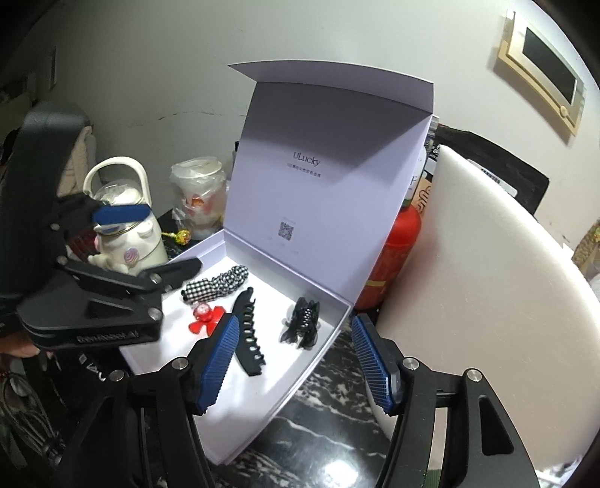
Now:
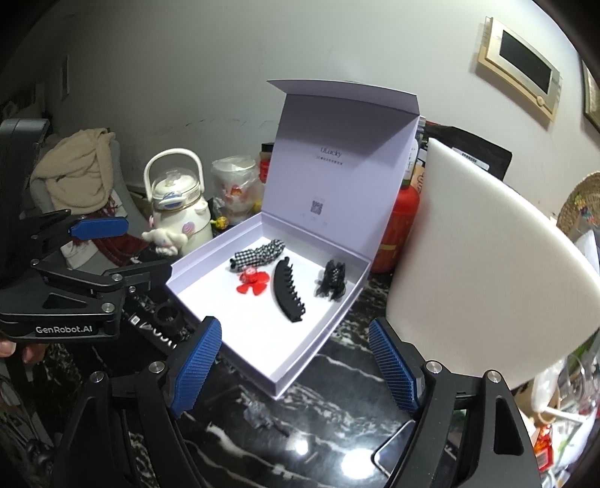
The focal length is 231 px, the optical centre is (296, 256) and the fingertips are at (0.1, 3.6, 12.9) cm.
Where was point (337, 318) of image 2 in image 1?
[305, 370]
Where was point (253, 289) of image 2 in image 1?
[207, 328]
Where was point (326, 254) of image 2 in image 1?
[297, 288]
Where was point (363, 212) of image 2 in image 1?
[345, 243]
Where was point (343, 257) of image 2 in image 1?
[317, 295]
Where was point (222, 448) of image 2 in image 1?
out of view
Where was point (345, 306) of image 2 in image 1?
[316, 354]
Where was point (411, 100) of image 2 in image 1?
[425, 90]
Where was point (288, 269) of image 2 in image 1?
[250, 305]
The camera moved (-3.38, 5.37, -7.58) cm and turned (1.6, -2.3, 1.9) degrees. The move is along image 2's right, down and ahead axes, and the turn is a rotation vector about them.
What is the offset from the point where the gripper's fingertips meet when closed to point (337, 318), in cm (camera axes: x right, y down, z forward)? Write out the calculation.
Same point in image 1: (305, 370)
Lens distortion: too large to triangulate
Depth ≈ 29.2 cm
Right of the camera ≈ 5.4 cm
Down from the camera ≈ 8.1 cm
Offset = (right, down, depth) - fingertips = (5.4, 8.1, 29.2) - (0.1, 3.6, 12.9) = (5.3, 4.5, 16.3) cm
Between the fingers? no
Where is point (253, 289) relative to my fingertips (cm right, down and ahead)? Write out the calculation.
Same point in image 1: (207, 328)
Lens distortion: too large to triangulate
Depth ≈ 34.4 cm
Right of the camera = (x - centre x) × depth / focal length = (253 - 296) × 34.4 / 231 = -6.4 cm
Down from the camera = (y - centre y) × depth / focal length = (289 - 256) × 34.4 / 231 = 4.9 cm
Offset = (right, down, depth) - fingertips = (-6.4, 4.9, 34.4) - (0.1, 3.6, 12.9) = (-6.5, 1.3, 21.5) cm
Between the fingers? no
